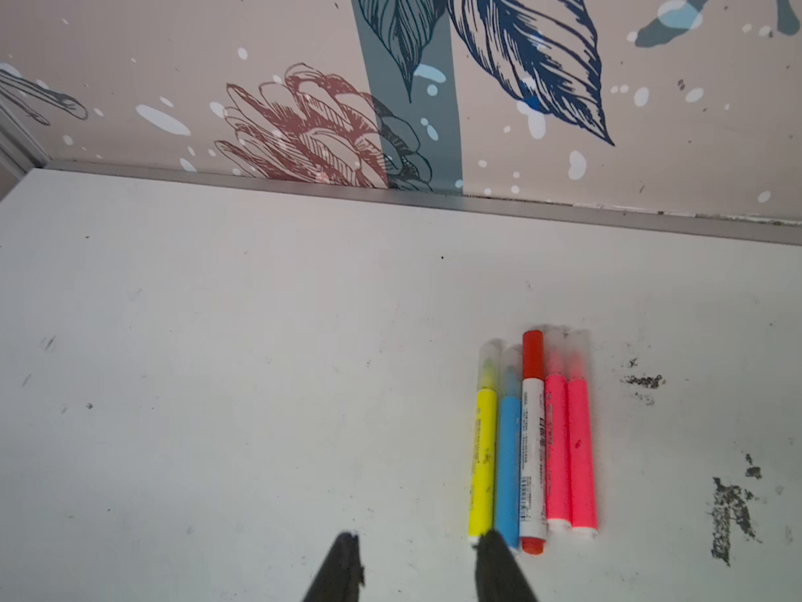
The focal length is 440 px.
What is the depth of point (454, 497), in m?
0.30
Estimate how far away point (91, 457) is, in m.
0.36
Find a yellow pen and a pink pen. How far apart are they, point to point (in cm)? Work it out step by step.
Yellow pen: pixel (488, 360), depth ≈ 34.7 cm
Pink pen: pixel (553, 341), depth ≈ 34.6 cm
Difference in the image plane ≈ 5.3 cm
Depth difference = 34.7 - 34.6 = 0.1 cm
Distance = √(difference in the image plane² + depth difference²) = √(5.3² + 0.1²) = 5.3 cm
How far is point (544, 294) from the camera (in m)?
0.38
